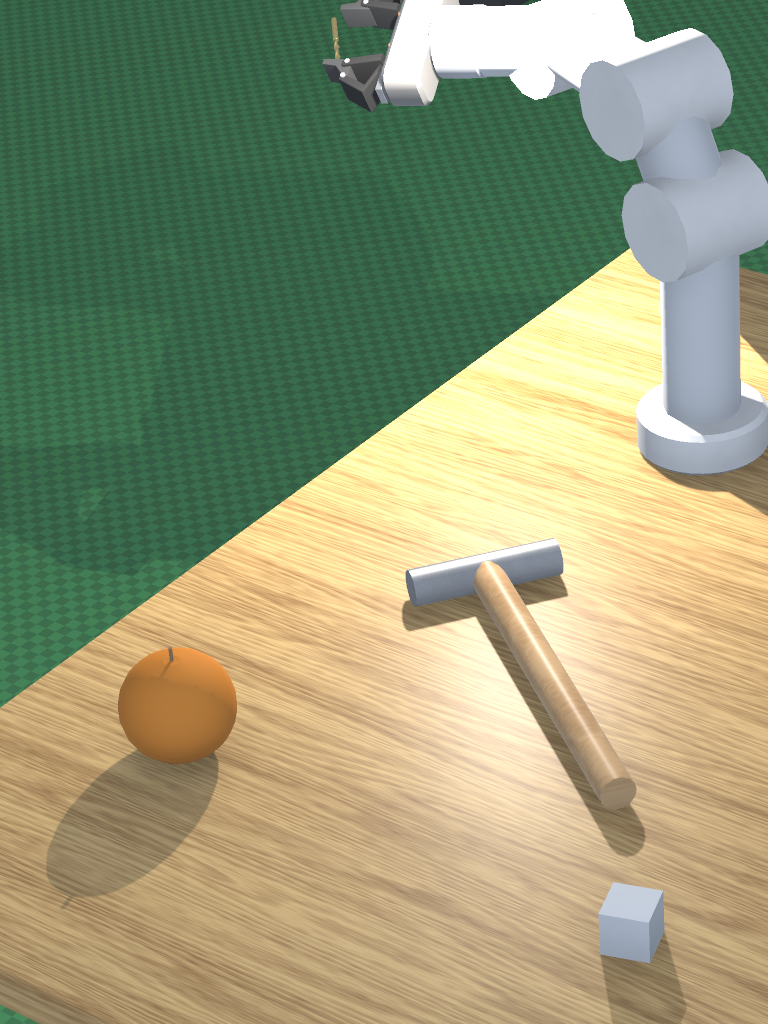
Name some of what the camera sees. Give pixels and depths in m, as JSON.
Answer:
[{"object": "cube", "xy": [631, 922], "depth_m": 1.820}]

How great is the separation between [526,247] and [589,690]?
6.545 feet

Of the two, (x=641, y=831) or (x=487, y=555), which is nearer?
(x=641, y=831)

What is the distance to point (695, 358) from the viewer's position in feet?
7.447

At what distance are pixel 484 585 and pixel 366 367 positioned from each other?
5.355ft

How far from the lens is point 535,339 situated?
8.211 feet

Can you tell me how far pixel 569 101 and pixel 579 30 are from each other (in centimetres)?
202.1

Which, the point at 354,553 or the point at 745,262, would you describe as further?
the point at 745,262

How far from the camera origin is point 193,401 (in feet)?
12.231

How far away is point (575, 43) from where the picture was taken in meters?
2.374

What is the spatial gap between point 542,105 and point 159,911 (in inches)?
104.19

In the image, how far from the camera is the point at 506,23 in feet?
8.200

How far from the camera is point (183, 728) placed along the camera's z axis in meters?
1.995

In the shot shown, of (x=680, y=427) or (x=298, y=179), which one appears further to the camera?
(x=298, y=179)

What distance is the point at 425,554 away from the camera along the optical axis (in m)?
2.237

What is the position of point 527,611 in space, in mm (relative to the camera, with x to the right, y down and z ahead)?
(100, 69, 2124)

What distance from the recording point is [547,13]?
2.469 metres

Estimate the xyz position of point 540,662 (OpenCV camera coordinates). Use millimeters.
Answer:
(106, 102, 2065)
